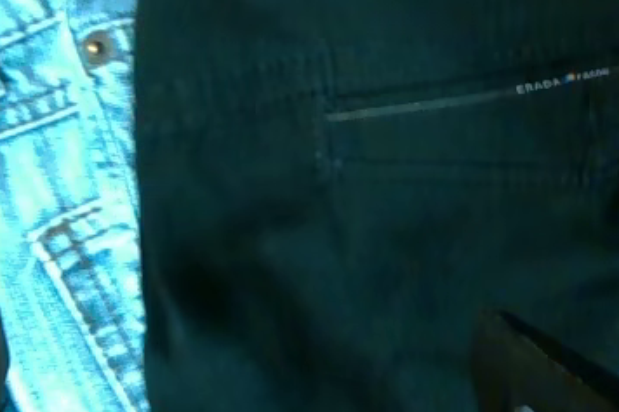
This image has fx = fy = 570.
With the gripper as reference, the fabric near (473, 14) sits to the right.
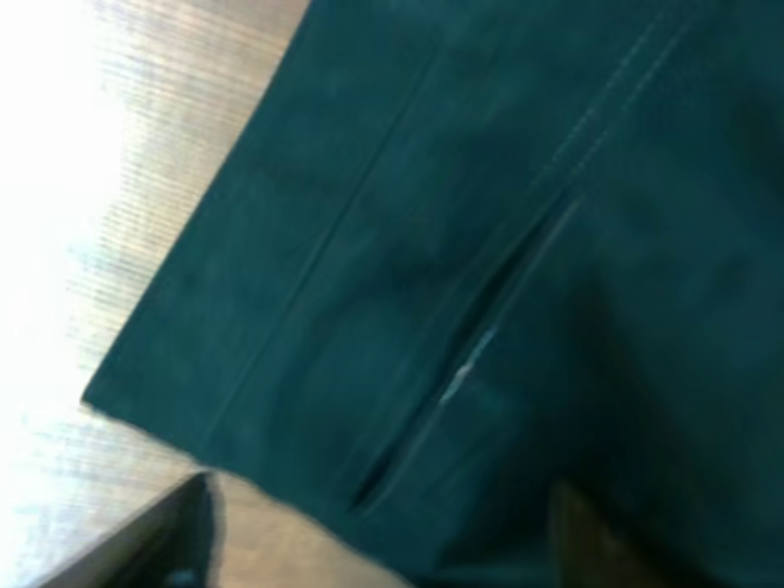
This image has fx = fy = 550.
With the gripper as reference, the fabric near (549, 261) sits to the right.
